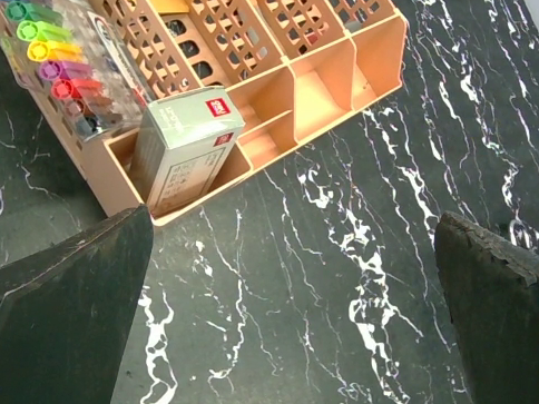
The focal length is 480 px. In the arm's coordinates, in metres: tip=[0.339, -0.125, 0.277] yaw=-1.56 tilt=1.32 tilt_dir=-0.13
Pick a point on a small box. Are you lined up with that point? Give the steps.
Small box: at (192, 121)
Where the gripper would land if lowered vertically: (120, 300)
Gap right in the image ~ 0.003 m
Gap up in the image ~ 0.091 m
Image right, in the arm's axes = (cos(yaw), sin(yaw)) = (cos(-1.56), sin(-1.56)) = (0.011, -1.000)
Image up, in the arm's axes = (-sin(yaw), cos(yaw)) = (1.000, 0.011)
Move = gap right * image right + gap up * image up = 0.003 * (0.011, -1.000) + 0.091 * (1.000, 0.011) = (0.091, -0.002) m
Goal = tip + move = (0.339, -0.125) + (0.091, -0.002) = (0.430, -0.127) m
Length of the move = sqrt(0.091**2 + (-0.002)**2) = 0.091 m
Lined up (within 0.02 m)? 0.091 >= 0.02, so no
